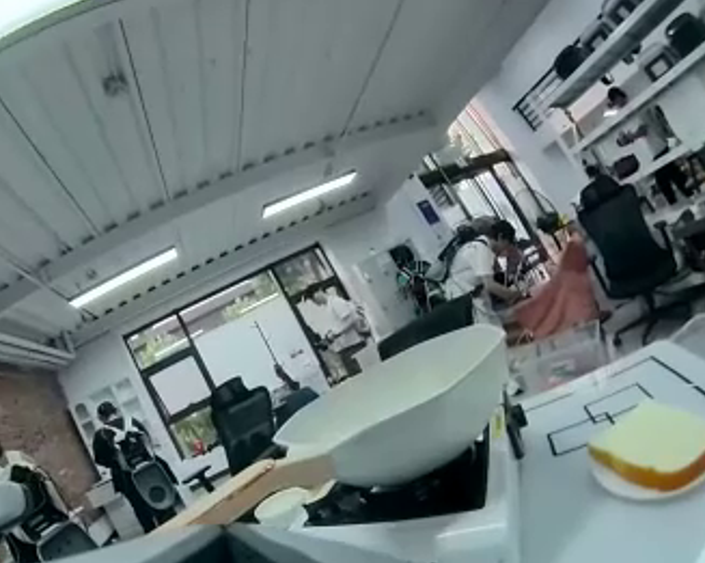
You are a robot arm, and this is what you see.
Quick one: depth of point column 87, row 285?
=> 275 cm
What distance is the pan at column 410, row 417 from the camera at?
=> 26 cm
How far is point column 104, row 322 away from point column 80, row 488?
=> 208 cm
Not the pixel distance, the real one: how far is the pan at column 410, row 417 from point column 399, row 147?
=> 454 cm
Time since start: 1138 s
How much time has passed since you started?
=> 1138 s
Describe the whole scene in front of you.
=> I see a tilted view of a bright workspace with a white pan with a wooden handle on a stove in the foreground, and a slice of bread on a white plate to the right. Behind them are black office chairs, several people, shelves and large windows. Long lights hang from a pale ceiling with visible seams.
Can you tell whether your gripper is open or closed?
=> No, I can't clearly see my gripper's jaws in this view, so I can't tell.
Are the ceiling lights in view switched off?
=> No, they're lit.
